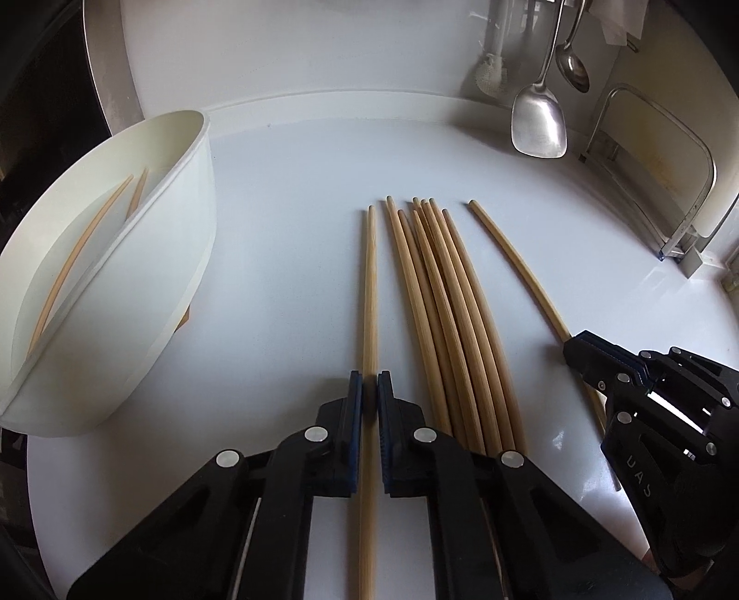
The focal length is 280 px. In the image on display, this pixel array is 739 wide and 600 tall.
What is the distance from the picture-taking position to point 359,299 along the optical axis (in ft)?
0.511

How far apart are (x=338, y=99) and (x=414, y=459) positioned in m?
0.371

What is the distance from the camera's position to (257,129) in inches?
11.40

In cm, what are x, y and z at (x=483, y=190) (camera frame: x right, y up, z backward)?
(10.2, 10.5, -22.4)

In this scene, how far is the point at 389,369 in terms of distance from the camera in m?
0.134

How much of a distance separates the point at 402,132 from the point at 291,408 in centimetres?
30.8

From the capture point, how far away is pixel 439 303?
0.488ft

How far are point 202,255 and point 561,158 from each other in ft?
1.482

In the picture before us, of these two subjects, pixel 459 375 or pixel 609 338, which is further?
pixel 609 338

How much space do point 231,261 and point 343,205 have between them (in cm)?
9.0

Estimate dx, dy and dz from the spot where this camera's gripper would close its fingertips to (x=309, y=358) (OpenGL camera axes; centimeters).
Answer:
(-2.9, 1.0, -0.5)

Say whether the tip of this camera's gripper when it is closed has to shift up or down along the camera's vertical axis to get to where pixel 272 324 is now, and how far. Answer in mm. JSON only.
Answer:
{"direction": "up", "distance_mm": 26}

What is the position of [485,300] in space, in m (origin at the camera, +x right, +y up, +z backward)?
(0.066, 0.005, -0.153)

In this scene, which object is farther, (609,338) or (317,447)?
(609,338)

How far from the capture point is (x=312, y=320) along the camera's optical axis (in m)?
0.147

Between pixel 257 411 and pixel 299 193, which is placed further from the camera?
pixel 299 193

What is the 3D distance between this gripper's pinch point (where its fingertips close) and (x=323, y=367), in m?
0.023

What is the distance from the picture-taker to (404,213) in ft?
0.631

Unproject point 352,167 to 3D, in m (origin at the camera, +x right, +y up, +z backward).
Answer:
(-0.015, 0.126, -0.231)

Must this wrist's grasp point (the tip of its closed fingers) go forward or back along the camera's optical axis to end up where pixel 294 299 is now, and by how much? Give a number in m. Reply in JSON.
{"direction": "forward", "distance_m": 0.023}

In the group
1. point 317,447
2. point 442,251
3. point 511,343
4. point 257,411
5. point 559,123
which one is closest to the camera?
point 317,447

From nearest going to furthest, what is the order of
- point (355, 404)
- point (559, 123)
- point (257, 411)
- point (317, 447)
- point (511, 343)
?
point (317, 447) → point (355, 404) → point (257, 411) → point (511, 343) → point (559, 123)

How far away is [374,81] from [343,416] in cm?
36.8

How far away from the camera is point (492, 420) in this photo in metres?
0.113

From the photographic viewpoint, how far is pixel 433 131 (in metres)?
0.292

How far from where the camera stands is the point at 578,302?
16.2cm

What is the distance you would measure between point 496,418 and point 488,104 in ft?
1.270
